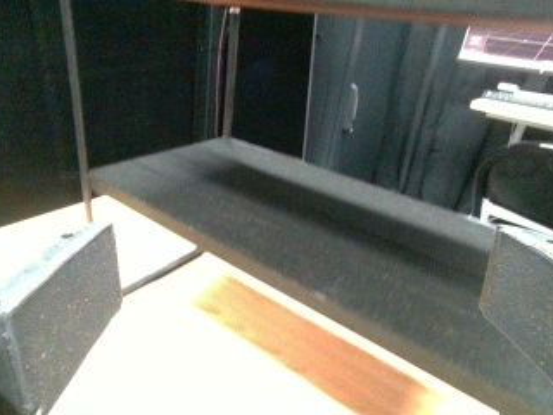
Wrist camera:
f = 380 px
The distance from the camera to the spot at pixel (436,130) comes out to 5.6ft.
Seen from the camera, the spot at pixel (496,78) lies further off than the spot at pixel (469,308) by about 4.3ft.
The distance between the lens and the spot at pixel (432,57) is 5.4ft.
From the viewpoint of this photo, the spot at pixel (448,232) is 0.9ft away.
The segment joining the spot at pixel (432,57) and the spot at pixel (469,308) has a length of 5.6ft.
